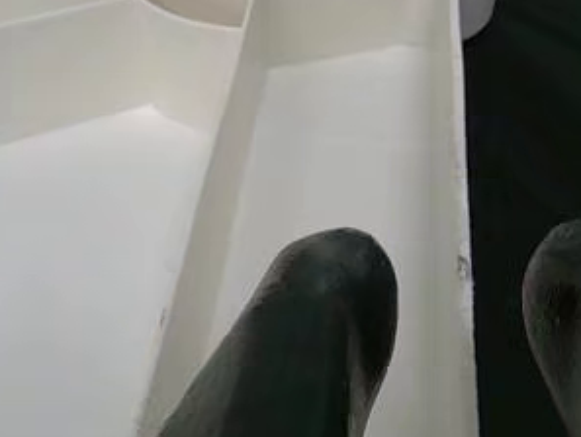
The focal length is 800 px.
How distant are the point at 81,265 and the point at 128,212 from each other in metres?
0.019

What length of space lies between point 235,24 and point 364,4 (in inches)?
1.56

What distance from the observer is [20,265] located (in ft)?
0.656

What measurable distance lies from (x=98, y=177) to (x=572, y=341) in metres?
0.160

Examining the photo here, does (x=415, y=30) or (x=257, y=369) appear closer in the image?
(x=257, y=369)

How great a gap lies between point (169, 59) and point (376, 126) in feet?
0.197

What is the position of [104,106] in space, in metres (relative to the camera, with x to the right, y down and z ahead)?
(-0.051, -0.031, 0.228)

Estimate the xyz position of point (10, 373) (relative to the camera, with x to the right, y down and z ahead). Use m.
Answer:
(-0.058, 0.033, 0.176)

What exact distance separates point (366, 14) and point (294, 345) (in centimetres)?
18.7

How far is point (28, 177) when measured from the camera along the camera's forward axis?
8.64 inches

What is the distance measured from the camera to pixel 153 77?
0.224 meters

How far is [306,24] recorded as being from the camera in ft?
0.784

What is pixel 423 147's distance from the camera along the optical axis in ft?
0.716

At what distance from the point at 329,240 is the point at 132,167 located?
0.438 feet

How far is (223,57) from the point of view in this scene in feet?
0.703

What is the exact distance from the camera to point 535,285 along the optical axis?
9.8 cm

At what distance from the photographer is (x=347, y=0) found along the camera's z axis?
0.780 feet

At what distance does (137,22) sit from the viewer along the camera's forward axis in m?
0.215

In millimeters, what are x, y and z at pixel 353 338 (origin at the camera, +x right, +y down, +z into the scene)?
(6, 12, 78)
